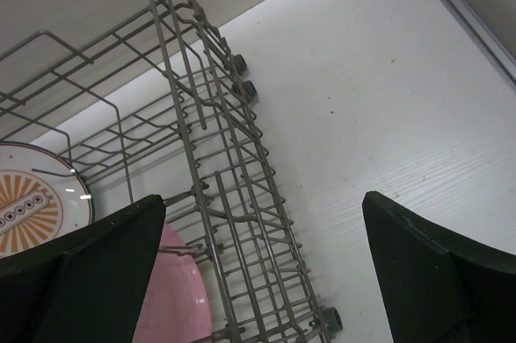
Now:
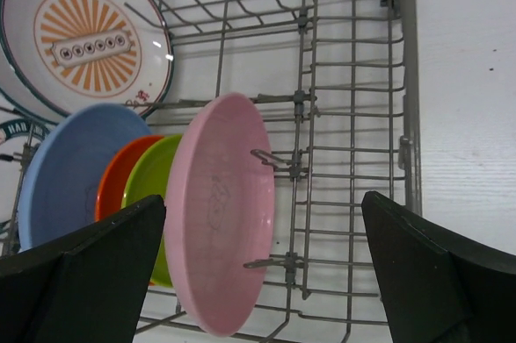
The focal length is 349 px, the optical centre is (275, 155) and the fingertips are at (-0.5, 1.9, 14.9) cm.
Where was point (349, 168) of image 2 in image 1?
[253, 232]
